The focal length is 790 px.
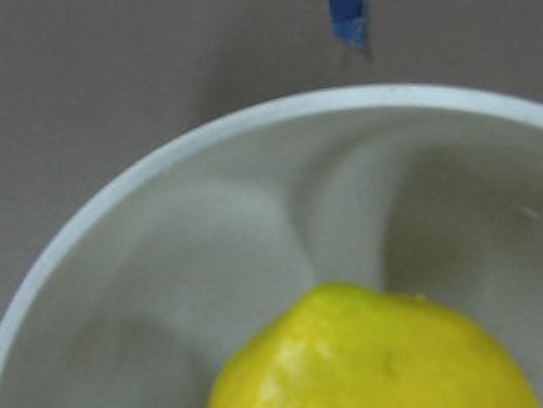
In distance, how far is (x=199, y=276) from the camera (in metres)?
0.189

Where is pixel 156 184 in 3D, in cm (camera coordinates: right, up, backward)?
(-2.0, 0.3, -13.9)

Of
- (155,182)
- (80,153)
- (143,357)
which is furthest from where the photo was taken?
(80,153)

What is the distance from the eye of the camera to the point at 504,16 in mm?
183

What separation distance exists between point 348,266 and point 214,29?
0.223 ft

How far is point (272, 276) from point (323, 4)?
68 mm

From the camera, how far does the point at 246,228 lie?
7.43 inches

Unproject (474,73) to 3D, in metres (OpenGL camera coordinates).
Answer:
(0.049, 0.031, -0.187)

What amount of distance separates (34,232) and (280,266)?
0.068m

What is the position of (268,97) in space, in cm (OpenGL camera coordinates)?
(-0.1, 2.6, -19.6)

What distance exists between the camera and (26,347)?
14.8cm

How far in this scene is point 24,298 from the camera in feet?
0.457

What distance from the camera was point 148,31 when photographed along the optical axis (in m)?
0.197

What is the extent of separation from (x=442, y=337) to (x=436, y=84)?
67 millimetres

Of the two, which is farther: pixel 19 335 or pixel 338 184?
pixel 338 184

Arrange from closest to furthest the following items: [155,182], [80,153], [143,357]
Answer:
[155,182] < [143,357] < [80,153]

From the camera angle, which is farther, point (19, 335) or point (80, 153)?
point (80, 153)

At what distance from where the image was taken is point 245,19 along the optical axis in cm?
19.3

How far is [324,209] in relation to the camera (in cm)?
19.4

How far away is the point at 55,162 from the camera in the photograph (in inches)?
8.21

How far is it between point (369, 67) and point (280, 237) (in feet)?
0.153

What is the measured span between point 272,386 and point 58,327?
0.043 m
